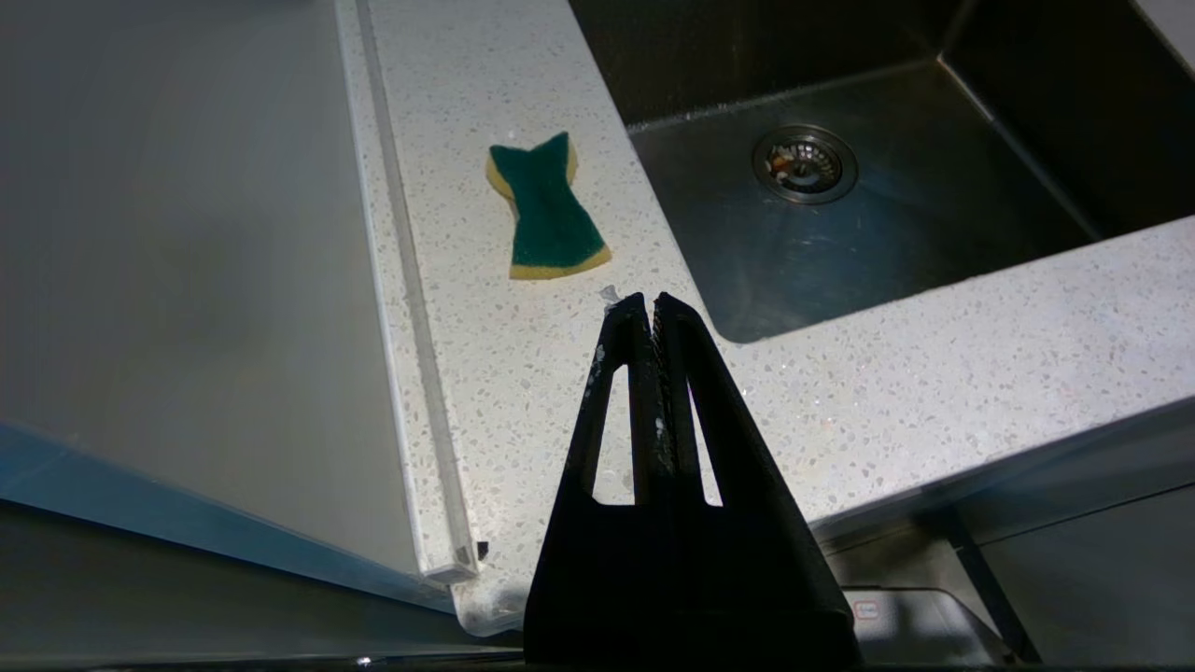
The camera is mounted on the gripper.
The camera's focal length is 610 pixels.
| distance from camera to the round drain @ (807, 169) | 67.6 cm |
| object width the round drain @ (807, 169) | 11.6 cm |
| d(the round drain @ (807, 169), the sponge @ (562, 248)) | 43.8 cm |
